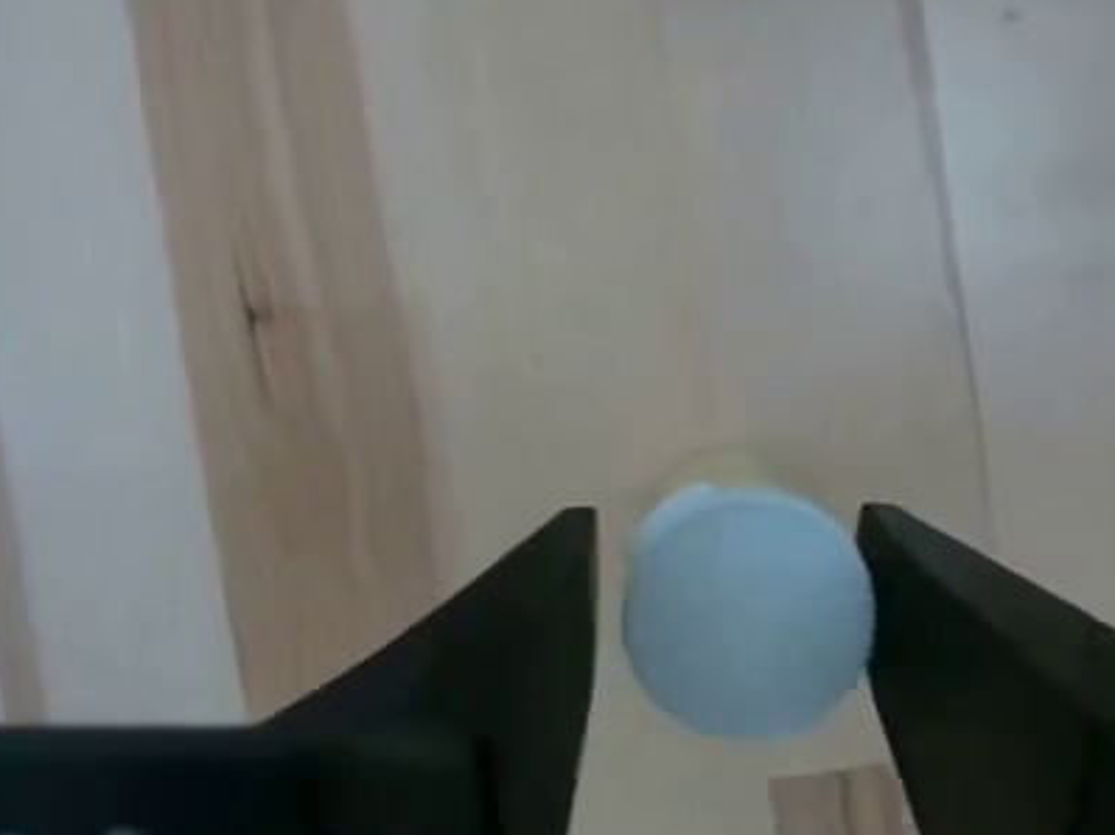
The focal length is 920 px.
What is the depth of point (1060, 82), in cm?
15.0
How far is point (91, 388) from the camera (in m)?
0.16
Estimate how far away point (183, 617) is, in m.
0.16
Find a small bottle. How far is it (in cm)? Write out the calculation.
Pixel: (752, 609)
Edges: (651, 699), (833, 516)
Span in the image = √((833 − 651)² + (699 − 516)²) = 258 px
Actual span ≈ 2.6 cm
Depth = focal length × actual span ÷ span in the image = 920 × 2.6 ÷ 258 = 9.3 cm
